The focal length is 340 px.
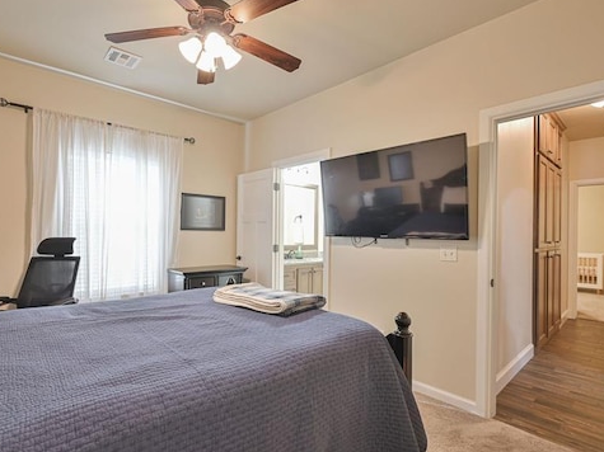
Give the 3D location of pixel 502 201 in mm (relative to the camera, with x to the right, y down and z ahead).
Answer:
(1677, -204, 3091)

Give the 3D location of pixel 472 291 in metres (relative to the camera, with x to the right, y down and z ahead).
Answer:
(1.24, 0.49, 2.65)

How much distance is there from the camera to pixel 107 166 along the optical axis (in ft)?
10.8

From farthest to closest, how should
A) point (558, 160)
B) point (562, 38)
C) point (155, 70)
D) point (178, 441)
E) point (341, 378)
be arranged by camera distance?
point (558, 160)
point (155, 70)
point (562, 38)
point (341, 378)
point (178, 441)

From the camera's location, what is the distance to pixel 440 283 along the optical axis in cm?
281

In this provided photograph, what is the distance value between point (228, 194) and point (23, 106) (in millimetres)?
2373

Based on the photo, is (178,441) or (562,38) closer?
(178,441)

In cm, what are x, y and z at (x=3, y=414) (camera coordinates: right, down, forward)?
(-72, 46, 73)

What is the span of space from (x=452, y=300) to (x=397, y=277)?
18.3 inches

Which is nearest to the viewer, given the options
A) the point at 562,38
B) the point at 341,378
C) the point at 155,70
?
the point at 341,378

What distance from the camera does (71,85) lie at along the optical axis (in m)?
3.13

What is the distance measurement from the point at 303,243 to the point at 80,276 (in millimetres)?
3278

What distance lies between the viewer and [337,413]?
134 centimetres

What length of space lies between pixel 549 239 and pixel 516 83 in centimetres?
275

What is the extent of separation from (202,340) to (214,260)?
3118 millimetres

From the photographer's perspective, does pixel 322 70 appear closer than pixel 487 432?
No

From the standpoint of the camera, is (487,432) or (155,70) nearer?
(487,432)

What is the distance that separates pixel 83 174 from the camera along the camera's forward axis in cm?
313

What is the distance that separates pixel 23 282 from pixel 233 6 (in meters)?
2.70

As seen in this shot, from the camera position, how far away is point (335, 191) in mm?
3363

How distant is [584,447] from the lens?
89.2 inches

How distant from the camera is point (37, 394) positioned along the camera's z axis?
2.73 ft

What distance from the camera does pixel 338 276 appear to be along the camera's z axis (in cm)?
347
